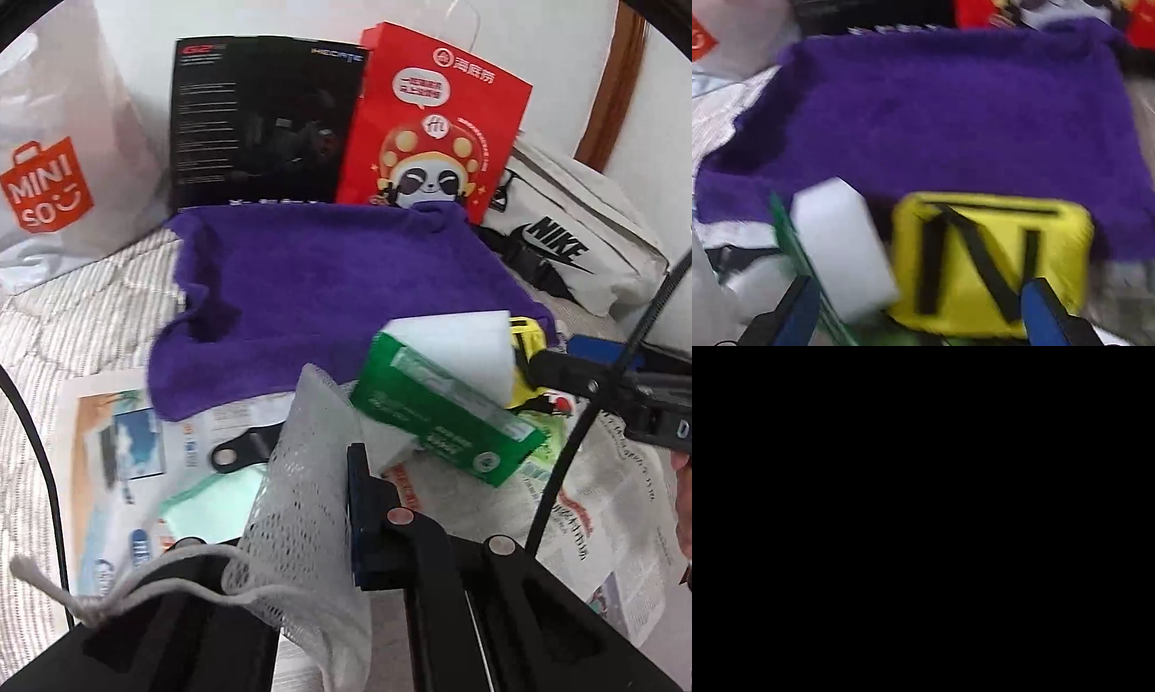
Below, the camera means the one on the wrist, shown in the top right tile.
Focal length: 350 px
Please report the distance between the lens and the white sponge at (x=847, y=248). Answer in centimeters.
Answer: ~14.3 cm.
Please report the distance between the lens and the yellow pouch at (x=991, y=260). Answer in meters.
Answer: ~0.169 m.
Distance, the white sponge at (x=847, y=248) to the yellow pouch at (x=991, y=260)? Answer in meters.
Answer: ~0.071 m.
